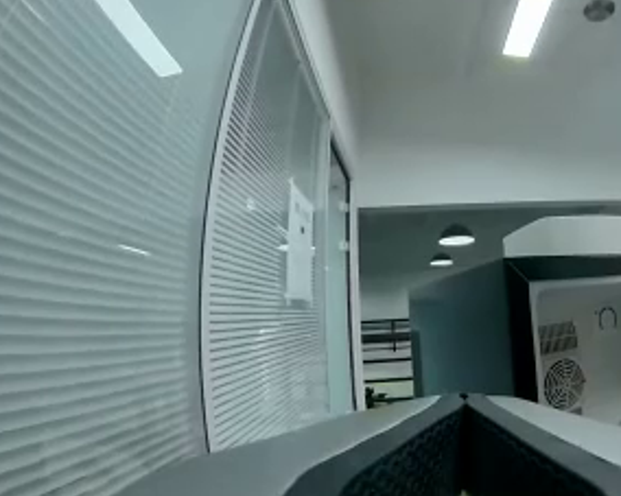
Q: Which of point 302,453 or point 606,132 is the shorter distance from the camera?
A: point 302,453
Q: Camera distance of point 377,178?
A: 298.4 centimeters
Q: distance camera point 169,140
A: 74.3 centimeters
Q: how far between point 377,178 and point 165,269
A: 252.0 centimeters
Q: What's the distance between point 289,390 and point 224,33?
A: 119.8 centimeters
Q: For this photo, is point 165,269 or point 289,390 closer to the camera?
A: point 165,269
